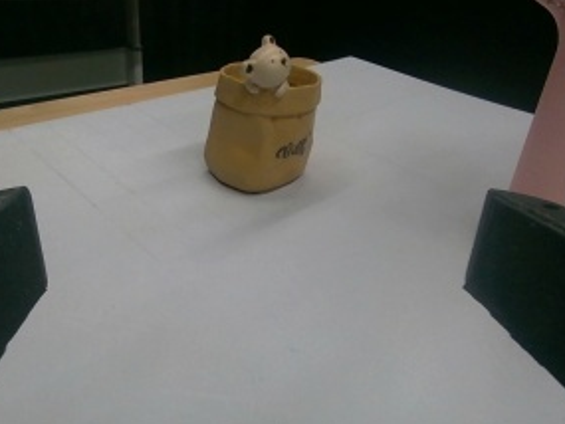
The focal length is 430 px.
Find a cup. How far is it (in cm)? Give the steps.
Pixel: (264, 125)
Endpoints: (212, 116), (312, 134)
Span in the image = sqrt((312 - 212)^2 + (134 - 116)^2) = 102 px
True span: about 7.4 cm
Depth = focal length * true span / span in the image = 430 * 7.4 / 102 = 31.2 cm
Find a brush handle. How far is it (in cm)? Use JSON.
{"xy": [560, 131], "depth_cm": 23.6}
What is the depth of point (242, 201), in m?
0.313
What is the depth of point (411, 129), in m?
0.463
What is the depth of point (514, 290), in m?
0.078
